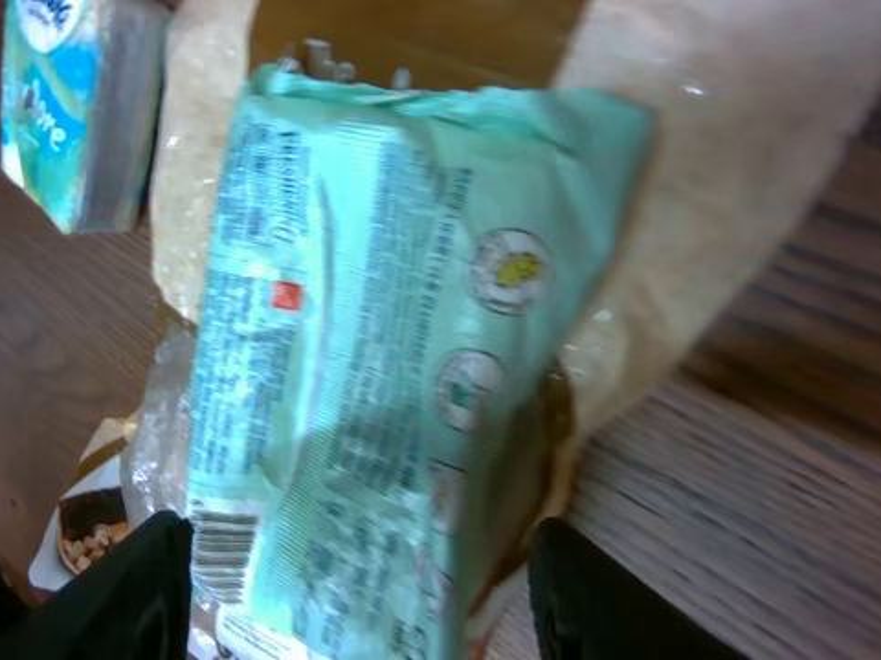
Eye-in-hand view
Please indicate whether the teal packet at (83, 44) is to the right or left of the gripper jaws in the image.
left
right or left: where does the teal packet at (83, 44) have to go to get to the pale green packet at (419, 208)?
right
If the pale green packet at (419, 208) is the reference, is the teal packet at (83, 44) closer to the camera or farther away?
farther
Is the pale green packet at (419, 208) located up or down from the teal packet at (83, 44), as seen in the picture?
down
